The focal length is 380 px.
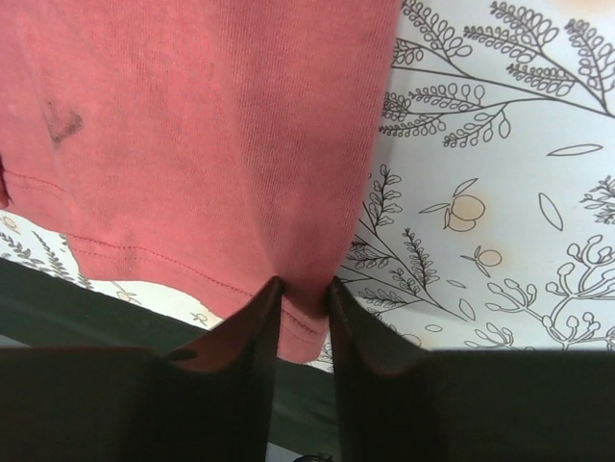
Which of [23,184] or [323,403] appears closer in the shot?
[23,184]

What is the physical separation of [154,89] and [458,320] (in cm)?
13.2

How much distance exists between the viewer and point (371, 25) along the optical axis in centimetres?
8.7

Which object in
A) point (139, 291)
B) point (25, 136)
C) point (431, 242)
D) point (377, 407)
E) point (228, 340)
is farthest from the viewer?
point (139, 291)

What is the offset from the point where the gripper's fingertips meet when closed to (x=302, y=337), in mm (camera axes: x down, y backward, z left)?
(23, -5, 1)

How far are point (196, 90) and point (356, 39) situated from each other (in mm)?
51

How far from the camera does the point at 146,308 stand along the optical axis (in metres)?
0.215

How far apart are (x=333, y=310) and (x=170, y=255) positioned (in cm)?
8.2

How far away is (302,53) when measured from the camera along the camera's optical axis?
93 mm

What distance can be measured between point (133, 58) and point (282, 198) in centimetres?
6.0

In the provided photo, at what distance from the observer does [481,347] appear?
0.146 meters

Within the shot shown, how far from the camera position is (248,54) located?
96mm

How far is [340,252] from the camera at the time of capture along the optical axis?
0.418 feet

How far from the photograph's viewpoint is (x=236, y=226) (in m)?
0.140

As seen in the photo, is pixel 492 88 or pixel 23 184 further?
pixel 23 184

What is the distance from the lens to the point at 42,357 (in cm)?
3.4

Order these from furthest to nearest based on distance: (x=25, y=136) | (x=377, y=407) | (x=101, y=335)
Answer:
(x=101, y=335)
(x=25, y=136)
(x=377, y=407)

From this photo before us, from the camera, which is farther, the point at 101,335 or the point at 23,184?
the point at 101,335

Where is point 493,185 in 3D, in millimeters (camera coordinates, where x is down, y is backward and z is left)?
(-14, -105, -52)

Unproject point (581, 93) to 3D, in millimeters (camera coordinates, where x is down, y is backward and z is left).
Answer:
(-32, -85, -62)

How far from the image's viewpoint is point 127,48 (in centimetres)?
10.9

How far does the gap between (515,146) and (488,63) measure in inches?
0.90

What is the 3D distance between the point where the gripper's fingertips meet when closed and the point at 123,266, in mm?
84

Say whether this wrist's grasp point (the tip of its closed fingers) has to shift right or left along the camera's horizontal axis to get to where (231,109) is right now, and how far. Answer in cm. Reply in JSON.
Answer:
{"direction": "left", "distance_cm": 2.1}

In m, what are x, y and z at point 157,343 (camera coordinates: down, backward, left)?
(0.068, -0.238, 0.096)

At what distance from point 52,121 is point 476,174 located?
0.455 ft

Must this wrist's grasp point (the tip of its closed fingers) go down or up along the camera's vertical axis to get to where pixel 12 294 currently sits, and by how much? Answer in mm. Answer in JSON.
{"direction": "down", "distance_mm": 23}
